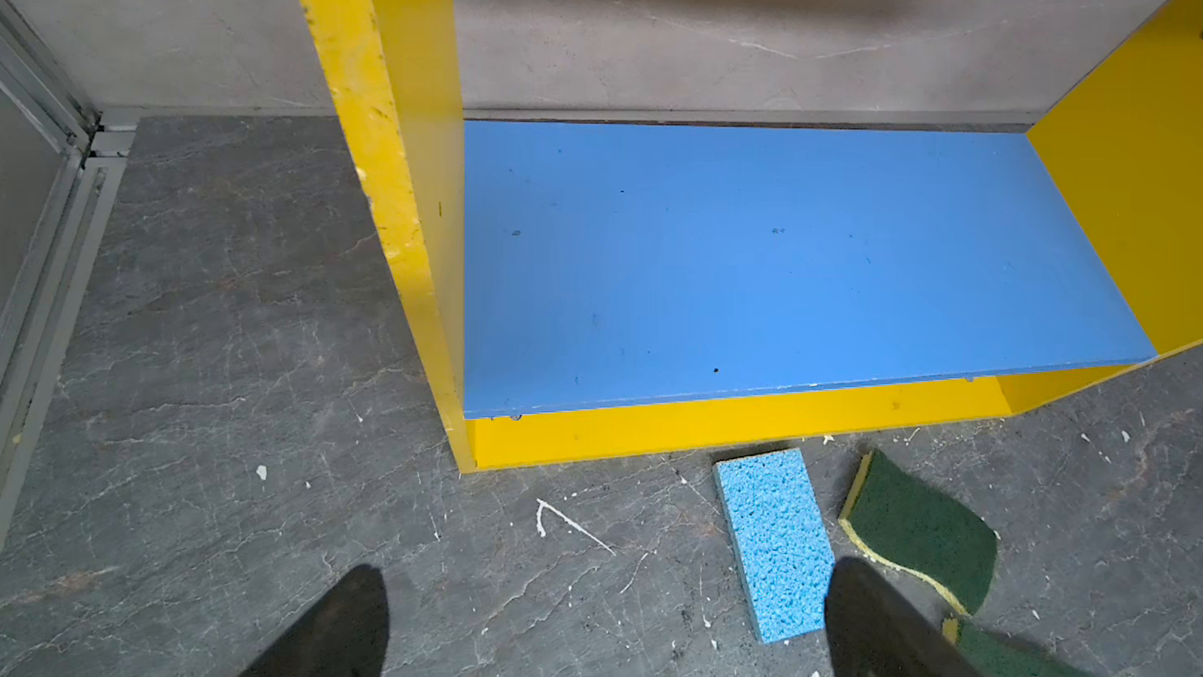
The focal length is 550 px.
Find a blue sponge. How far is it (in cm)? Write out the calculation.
Location: (765, 484)
Opposite edges: (738, 554), (826, 531)
Size in pixels = √((826 - 738)² + (554 - 531)²) = 91 px
True size ≈ 7.4 cm
Depth = focal length · true size / size in pixels = 550 · 7.4 / 91 = 44.7 cm
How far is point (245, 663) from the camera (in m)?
0.347
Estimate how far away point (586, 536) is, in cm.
41.2
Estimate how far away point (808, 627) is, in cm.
39.6
